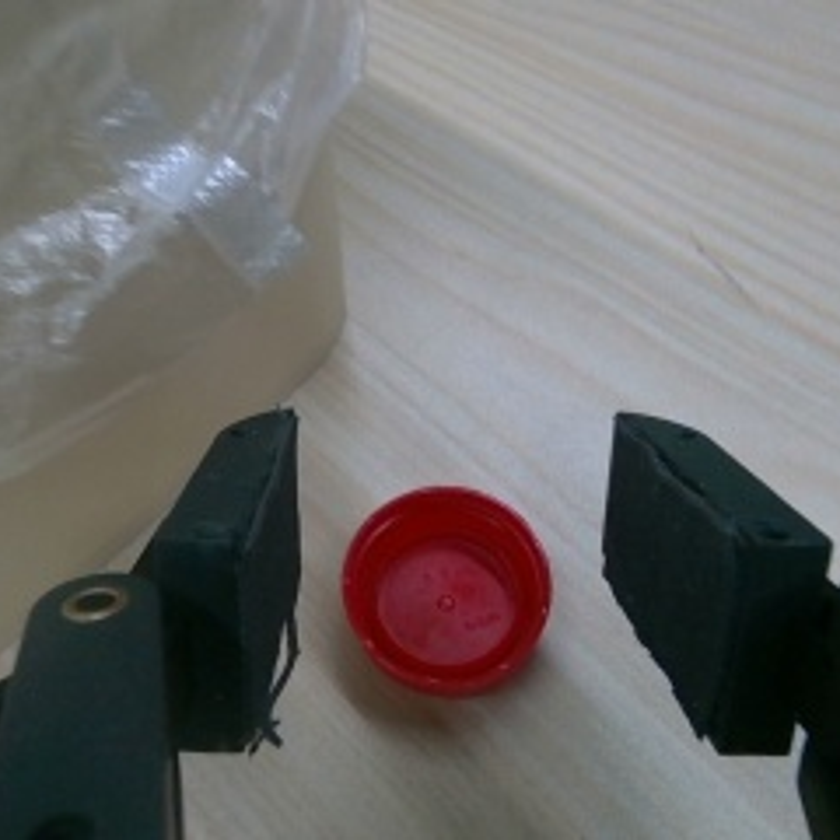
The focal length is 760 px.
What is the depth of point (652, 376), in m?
0.153
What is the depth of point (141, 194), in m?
0.084
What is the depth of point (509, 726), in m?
0.119
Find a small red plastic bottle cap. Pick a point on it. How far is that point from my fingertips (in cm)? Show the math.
Where the fingertips would meet: pixel (447, 463), depth: about 11.2 cm
Small red plastic bottle cap: pixel (446, 586), depth: about 12.8 cm
Ahead = object depth - fingertip depth = 12.8 - 11.2 = 1.6 cm
Right of the fingertips: about 0.1 cm
Down from the fingertips: about 2.2 cm
Straight-line distance = sqrt(ahead^2 + right^2 + down^2) = sqrt(1.6^2 + 0.1^2 + 2.2^2) = 2.7 cm
